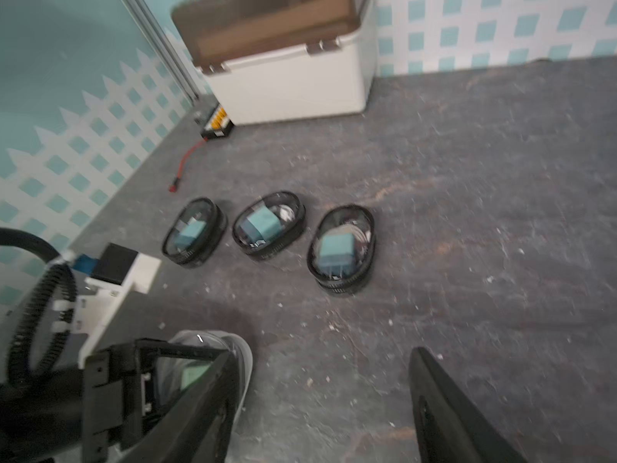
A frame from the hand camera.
* **measured depth of the surface at 73,236:** 63.1 cm
* **distance from camera to the surface at 440,222:** 32.0 cm
* **the surface at 178,347 depth from viewpoint:** 23.5 cm
* **nearer to lens (the surface at 165,288 / the surface at 305,313):** The surface at 305,313
* **real distance the surface at 92,348 to the surface at 305,313:** 19.3 cm
* **d(the surface at 73,236, the surface at 165,288):** 40.7 cm
* **the surface at 92,348 depth (from camera):** 21.0 cm
